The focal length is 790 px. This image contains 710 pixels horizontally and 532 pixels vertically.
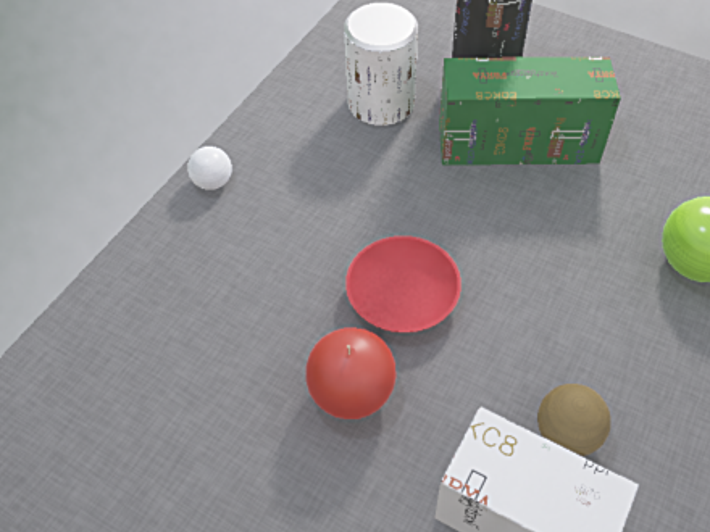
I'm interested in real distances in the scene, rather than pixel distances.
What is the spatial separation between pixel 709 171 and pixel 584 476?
0.410 metres

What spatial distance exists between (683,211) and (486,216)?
0.183 metres

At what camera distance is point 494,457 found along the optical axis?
559 millimetres

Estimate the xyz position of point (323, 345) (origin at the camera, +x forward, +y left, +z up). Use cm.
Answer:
(63.4, 2.5, -6.3)

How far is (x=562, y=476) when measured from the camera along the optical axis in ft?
1.803

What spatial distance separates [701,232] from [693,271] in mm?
38

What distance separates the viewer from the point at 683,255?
69.4 centimetres

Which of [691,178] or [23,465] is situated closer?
[23,465]

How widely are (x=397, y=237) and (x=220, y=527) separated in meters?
0.295

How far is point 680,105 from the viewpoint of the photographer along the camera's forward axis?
86.2cm

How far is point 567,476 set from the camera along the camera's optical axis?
549 mm

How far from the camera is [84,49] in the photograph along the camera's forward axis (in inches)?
86.95

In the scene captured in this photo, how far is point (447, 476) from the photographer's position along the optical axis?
0.552 m

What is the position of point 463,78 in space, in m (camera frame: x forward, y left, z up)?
(0.760, -0.106, 0.182)

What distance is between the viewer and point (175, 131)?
2017 mm
